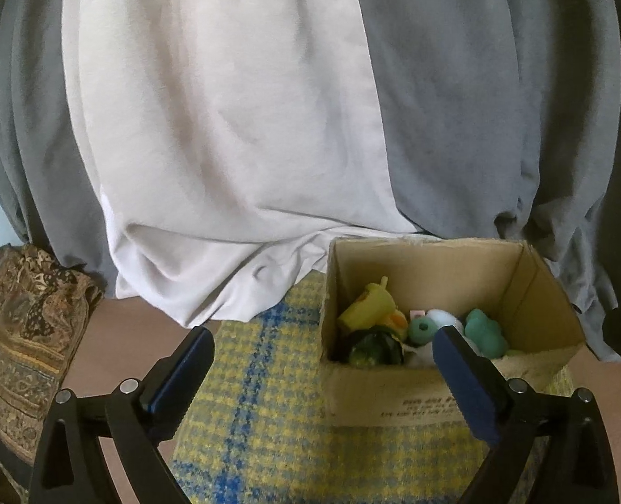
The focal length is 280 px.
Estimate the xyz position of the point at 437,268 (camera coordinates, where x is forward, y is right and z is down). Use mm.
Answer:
(287, 142, 19)

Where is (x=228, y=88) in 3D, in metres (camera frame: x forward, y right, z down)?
(0.266, -0.096, -0.187)

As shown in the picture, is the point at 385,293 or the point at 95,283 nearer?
the point at 385,293

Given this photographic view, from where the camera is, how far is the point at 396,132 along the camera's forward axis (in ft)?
1.090

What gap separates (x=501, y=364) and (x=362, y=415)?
0.450ft

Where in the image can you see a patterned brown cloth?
[23, 328]

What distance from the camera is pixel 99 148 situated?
221 mm

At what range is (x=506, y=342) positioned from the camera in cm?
27.1

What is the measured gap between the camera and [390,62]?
265mm

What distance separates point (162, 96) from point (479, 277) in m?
0.412

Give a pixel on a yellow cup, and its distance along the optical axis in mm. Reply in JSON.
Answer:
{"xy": [369, 305], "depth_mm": 275}

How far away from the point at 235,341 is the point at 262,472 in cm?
19.5

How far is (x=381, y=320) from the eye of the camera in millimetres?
284

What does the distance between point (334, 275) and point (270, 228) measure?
159 millimetres

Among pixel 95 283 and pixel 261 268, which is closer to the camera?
pixel 261 268

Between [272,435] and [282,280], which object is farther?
[282,280]

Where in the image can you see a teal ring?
(423, 331)

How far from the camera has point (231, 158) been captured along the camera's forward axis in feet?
1.082

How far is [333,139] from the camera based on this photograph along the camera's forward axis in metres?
0.299

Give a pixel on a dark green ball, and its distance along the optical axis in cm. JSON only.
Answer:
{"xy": [373, 348], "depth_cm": 21.0}

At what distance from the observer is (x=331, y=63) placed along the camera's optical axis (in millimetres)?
278

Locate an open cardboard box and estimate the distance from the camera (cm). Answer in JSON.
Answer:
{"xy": [438, 270], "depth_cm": 28.7}

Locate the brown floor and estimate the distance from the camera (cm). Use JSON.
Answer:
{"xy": [116, 337], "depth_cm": 39.4}
